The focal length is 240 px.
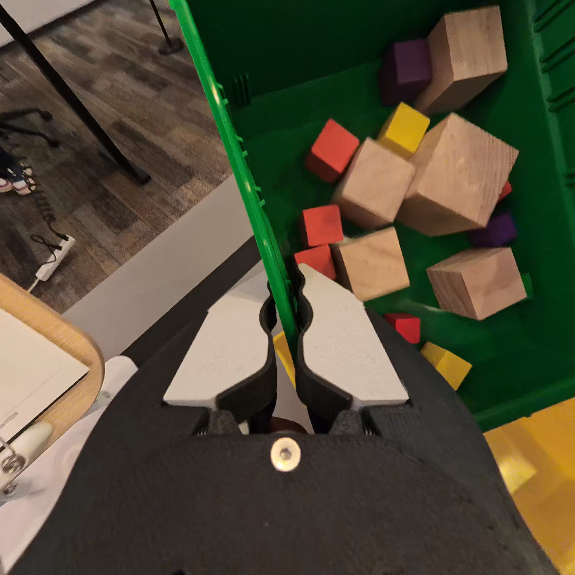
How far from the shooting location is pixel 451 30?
149 millimetres

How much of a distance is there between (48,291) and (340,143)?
171.9 cm

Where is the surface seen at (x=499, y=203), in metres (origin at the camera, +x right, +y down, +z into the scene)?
(0.168, -0.066, 0.191)

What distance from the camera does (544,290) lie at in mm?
180

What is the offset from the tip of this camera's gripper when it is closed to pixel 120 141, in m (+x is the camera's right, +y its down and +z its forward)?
(-1.203, -1.040, 1.595)

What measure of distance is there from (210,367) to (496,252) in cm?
20.2

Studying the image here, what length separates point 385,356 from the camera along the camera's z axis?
2.94 inches

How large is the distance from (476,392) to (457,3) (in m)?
0.263

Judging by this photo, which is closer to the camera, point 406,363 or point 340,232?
point 406,363

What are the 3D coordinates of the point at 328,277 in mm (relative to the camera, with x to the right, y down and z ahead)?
(29, -7, 168)

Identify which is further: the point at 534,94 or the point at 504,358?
the point at 504,358

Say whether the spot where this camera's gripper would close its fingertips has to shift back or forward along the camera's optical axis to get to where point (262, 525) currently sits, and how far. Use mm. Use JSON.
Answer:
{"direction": "back", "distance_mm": 103}

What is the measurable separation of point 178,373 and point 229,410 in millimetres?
19

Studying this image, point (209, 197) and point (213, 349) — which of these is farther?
point (209, 197)

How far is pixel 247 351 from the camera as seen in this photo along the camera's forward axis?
77 mm

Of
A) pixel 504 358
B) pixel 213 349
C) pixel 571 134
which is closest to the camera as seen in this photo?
pixel 213 349

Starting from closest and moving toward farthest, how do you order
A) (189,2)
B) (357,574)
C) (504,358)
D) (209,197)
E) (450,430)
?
1. (357,574)
2. (450,430)
3. (189,2)
4. (504,358)
5. (209,197)

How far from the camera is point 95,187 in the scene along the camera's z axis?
1569 millimetres

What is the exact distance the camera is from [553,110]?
14.9 centimetres

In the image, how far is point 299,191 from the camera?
0.184 meters

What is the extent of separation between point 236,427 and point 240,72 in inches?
7.66

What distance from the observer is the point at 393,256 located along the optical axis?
0.525 ft

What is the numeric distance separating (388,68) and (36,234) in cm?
203.1

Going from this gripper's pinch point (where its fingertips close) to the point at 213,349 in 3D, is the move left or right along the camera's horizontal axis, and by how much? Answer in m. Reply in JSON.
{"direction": "left", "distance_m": 0.024}

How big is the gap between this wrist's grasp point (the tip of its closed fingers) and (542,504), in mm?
353

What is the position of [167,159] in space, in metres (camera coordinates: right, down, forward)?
(-0.799, -0.852, 1.610)

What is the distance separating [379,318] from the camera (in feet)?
0.296
